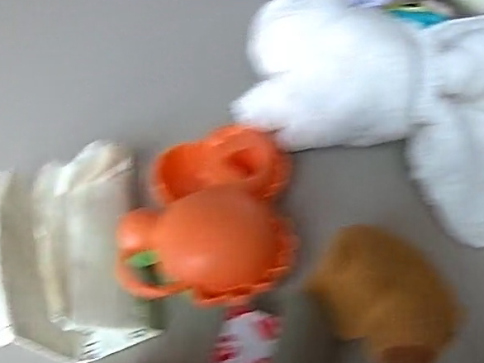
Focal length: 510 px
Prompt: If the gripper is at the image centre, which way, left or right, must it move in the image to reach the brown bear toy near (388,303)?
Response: right

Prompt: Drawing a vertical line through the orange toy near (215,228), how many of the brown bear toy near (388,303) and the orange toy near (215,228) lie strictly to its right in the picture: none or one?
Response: one

